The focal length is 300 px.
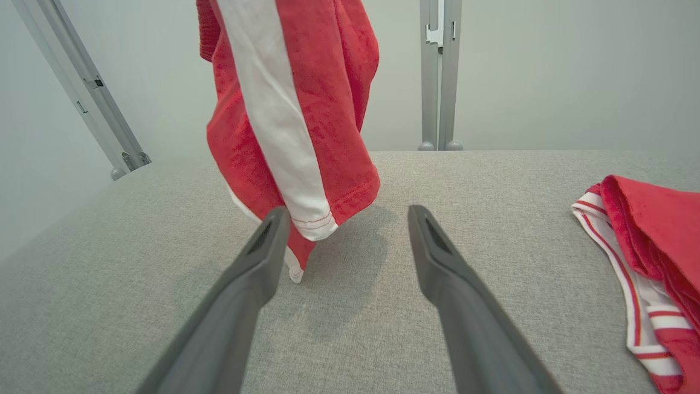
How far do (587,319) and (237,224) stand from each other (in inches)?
13.53

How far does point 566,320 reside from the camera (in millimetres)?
218

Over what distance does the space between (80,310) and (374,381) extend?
1.025 ft

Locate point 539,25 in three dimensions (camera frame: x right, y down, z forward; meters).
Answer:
(0.361, -0.327, 0.562)

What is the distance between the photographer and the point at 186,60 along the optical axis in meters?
0.777

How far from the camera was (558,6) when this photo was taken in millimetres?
538

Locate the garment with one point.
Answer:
[308,95]

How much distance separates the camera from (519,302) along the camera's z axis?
0.234 metres

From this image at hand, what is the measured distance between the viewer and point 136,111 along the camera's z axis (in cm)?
92.5

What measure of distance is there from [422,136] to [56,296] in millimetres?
727

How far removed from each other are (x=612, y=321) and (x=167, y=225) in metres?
0.464

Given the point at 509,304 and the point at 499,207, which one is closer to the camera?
the point at 509,304

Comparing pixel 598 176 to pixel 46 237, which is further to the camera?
pixel 46 237

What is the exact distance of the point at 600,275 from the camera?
0.794 ft

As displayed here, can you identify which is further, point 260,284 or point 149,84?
point 149,84

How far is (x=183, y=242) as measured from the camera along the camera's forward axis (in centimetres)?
35.1

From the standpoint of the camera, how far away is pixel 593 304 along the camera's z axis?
0.225 m

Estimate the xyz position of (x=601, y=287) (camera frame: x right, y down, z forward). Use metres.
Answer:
(0.195, 0.071, 0.234)
